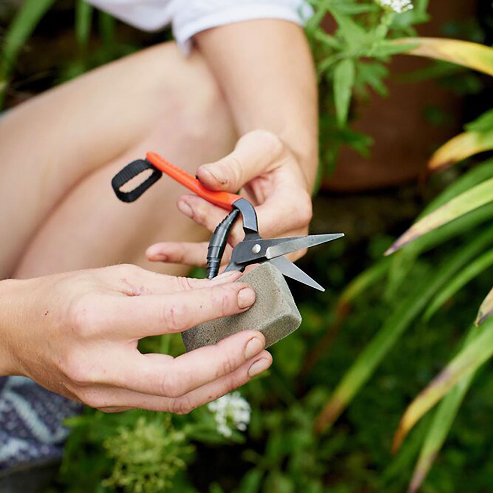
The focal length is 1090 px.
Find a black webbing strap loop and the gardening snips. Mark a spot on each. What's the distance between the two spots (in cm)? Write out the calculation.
Black webbing strap loop: at (131, 175), depth ≈ 83.8 cm
Gardening snips: at (222, 231), depth ≈ 79.0 cm
Offset across the image ≈ 8.3 cm
Depth offset = 83.8 − 79.0 = 4.8 cm
Total distance = √(offset across the image² + depth offset²) = √(8.3² + 4.8²) = 9.6 cm
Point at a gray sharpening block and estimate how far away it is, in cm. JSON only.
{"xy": [256, 317], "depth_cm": 72.8}
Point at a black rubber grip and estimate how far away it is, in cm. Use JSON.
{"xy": [219, 243], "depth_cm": 78.7}
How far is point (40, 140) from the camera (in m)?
0.96
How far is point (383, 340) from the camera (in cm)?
112.2
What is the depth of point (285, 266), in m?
0.75
